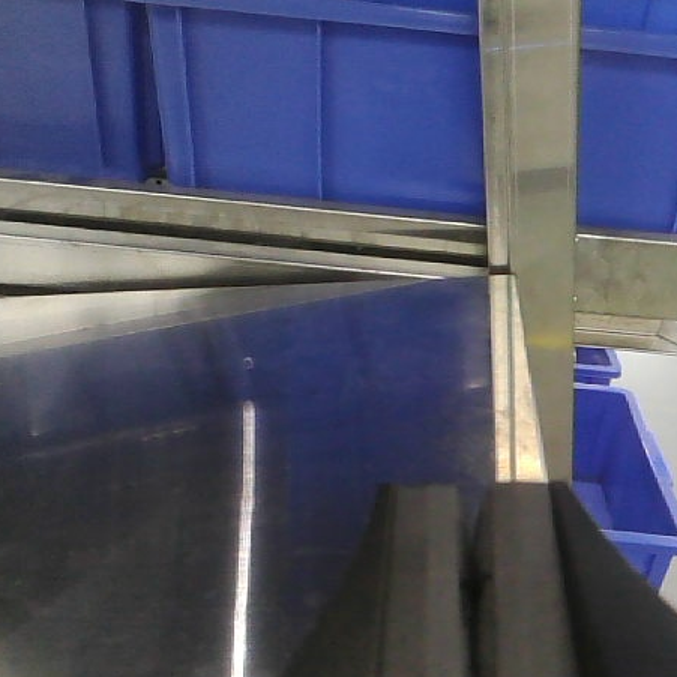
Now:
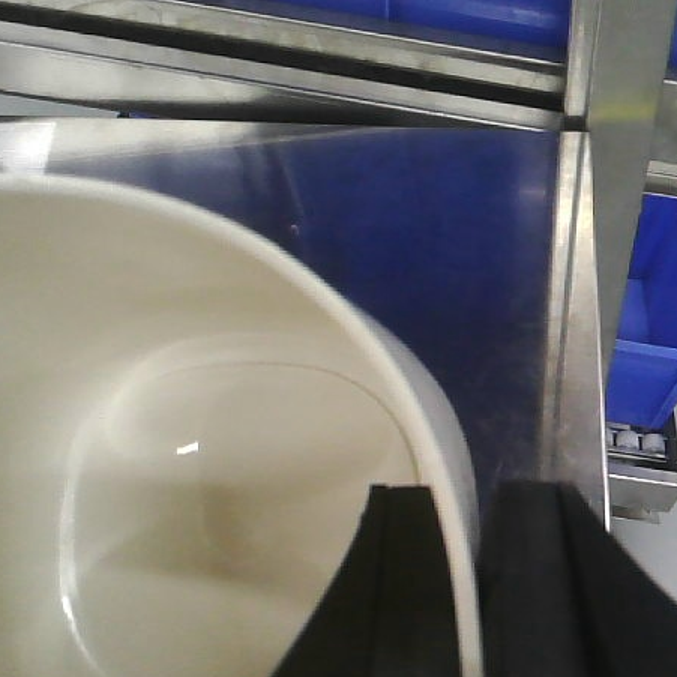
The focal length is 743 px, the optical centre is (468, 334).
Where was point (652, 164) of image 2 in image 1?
[580, 316]
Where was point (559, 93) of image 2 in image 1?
[483, 253]
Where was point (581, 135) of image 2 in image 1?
[508, 277]
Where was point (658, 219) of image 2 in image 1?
[605, 422]
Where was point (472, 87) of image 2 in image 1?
[403, 251]
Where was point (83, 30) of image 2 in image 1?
[26, 221]
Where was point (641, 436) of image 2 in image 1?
hidden
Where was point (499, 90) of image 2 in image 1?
[428, 255]
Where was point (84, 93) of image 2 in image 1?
[24, 280]
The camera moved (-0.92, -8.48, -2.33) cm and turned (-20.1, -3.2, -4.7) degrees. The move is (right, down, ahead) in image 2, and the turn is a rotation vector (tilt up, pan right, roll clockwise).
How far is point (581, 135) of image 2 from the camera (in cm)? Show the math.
In image 1: (508, 277)
Lens distortion: small
Without the rotation = (508, 277) rotated by (20.1, 3.2, 4.7) degrees = (572, 1)
Disparity in y = 1 − 135 = -134 px
Pixels from centre = 1 − 334 = -333 px
Depth = (focal length × move down − pixels from centre × move ahead) / disparity = (743 × (-8.48) − (-333) × (-2.33)) / (-134) = (-6300.64 − 775.89) / (-134) = -7076.53 / (-134) = 52.8 cm
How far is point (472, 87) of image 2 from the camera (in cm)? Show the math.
In image 1: (403, 251)
Lens distortion: small
Without the rotation = (403, 251) rotated by (20.1, 3.2, 4.7) degrees = (459, -39)
Disparity in y = -39 − 87 = -126 px
Pixels from centre = -39 − 334 = -373 px
Depth = (focal length × move down − pixels from centre × move ahead) / disparity = (743 × (-8.48) − (-373) × (-2.33)) / (-126) = (-6300.64 − 869.09) / (-126) = -7169.73 / (-126) = 56.9 cm
